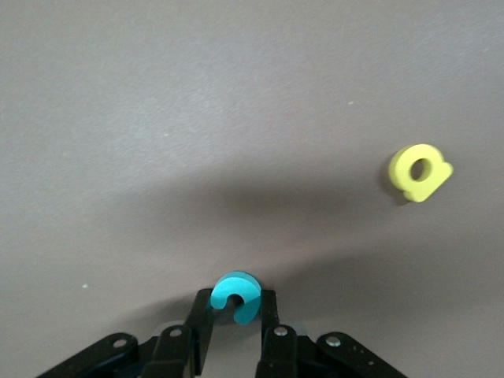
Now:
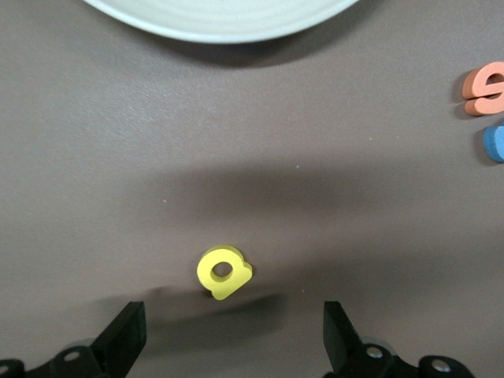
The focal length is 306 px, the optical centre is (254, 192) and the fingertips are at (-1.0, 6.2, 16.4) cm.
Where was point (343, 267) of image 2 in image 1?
out of view
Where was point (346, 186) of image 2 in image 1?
out of view
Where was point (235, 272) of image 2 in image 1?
[435, 169]
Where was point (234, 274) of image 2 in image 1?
[434, 171]
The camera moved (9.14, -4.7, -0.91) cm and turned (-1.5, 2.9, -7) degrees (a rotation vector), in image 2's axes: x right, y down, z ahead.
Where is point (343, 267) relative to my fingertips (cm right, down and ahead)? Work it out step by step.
In image 1: out of view, so can't triangulate
Estimated depth ≈ 17.2 cm
Right of the camera = (x - centre x) * depth / focal length = (343 - 254) * 17.2 / 306 = 5.0 cm
Down from the camera = (y - centre y) * depth / focal length = (267 - 192) * 17.2 / 306 = 4.2 cm
Offset = (right, down, depth) - fingertips = (5.0, 4.2, 17.2) - (-1.0, 6.2, 16.4) = (6.0, -2.0, 0.8) cm
Would the fingertips close on that exact spot? no
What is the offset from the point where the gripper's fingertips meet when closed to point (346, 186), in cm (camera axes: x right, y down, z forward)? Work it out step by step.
In image 1: out of view, so can't triangulate
Estimated depth ≈ 16.5 cm
Right of the camera = (x - centre x) * depth / focal length = (346 - 254) * 16.5 / 306 = 5.0 cm
Down from the camera = (y - centre y) * depth / focal length = (186 - 192) * 16.5 / 306 = -0.3 cm
Offset = (right, down, depth) - fingertips = (5.0, -0.3, 16.5) - (-1.0, 6.2, 16.4) = (6.0, -6.5, 0.1) cm
Would the fingertips close on that exact spot? no
